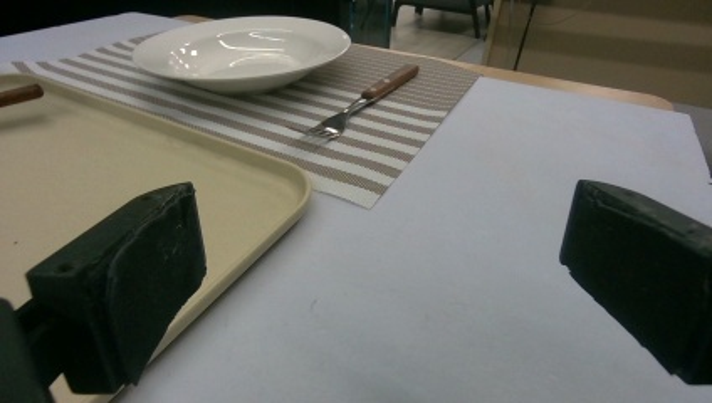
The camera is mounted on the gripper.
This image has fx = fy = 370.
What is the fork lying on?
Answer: The fork is lying on the striped placemat.
How much extra depth does the spot seen at (361, 101) have over the surface at (549, 168), in millimetres?
Answer: around 79 mm
Work out how far the spot seen at (244, 51) is from the camera's viewpoint. I need it in millimetres.
Answer: around 427 mm
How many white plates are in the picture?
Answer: There is one white plate.
So how far is the placemat seen at (403, 136) from the spot seen at (244, 51), in millimetres?
Answer: around 249 mm
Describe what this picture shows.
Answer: Two dark gripper fingers are held over a white-topped table set with a beige tray and a striped placemat that has a white plate and a wooden-handled fork on it.
